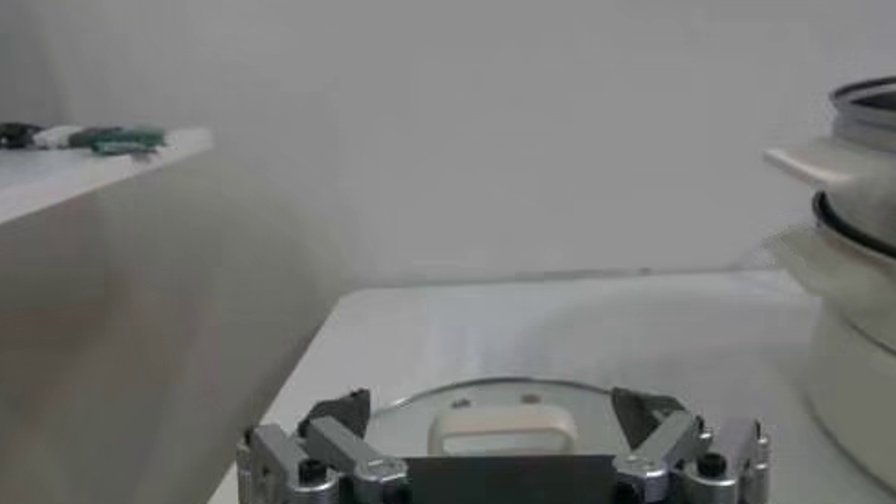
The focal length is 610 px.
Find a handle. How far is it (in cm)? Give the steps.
Pixel: (495, 429)
Endpoints: (429, 431), (575, 428)
Size in pixels = √((575 - 429)² + (431 - 428)²) = 146 px
Actual size ≈ 8.4 cm
Distance from the camera = focal length × actual size / size in pixels = 610 × 8.4 / 146 = 35.1 cm
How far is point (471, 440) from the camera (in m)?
0.345
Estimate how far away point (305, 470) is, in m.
0.160
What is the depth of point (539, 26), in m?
0.617
